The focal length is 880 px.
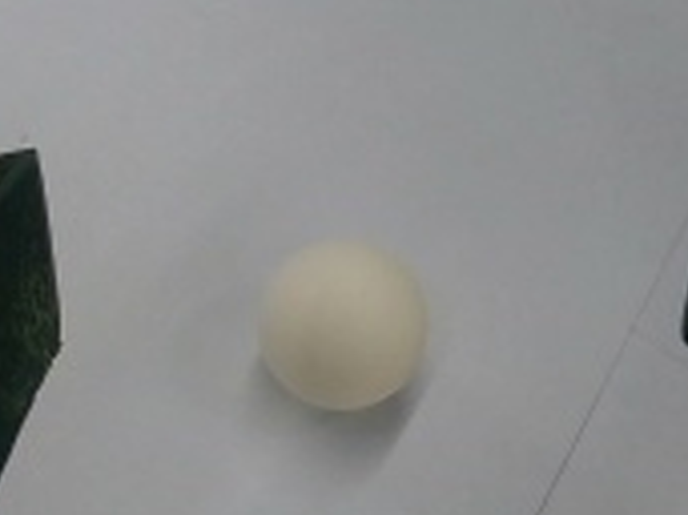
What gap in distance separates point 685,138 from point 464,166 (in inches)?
3.32

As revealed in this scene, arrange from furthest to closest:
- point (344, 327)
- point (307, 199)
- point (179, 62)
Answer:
point (179, 62)
point (307, 199)
point (344, 327)

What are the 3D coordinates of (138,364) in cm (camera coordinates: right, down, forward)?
(-5.1, 2.6, 21.3)

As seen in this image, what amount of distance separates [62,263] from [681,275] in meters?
0.179

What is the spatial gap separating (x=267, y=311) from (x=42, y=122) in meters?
0.102

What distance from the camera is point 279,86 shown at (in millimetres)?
277

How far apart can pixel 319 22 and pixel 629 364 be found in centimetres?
15.1

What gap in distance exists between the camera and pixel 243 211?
246 mm

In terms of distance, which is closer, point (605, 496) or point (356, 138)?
point (605, 496)

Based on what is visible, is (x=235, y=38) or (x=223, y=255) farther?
(x=235, y=38)

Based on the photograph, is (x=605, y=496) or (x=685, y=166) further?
(x=685, y=166)

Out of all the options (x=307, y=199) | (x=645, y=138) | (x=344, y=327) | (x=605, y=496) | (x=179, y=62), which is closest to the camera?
(x=344, y=327)

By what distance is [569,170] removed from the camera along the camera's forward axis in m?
0.280

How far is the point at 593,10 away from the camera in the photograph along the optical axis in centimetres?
33.2

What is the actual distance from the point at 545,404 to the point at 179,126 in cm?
13.1

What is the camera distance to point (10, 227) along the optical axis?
92 mm

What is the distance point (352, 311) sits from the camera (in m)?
0.190

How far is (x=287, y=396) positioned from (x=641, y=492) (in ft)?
0.302

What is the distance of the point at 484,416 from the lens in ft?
0.733

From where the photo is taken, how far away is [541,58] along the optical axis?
0.310m

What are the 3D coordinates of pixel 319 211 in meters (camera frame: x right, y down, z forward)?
(-0.007, -0.013, 0.251)

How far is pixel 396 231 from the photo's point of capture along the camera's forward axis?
0.252 meters

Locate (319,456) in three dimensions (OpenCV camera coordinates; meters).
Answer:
(-0.006, 0.048, 0.208)
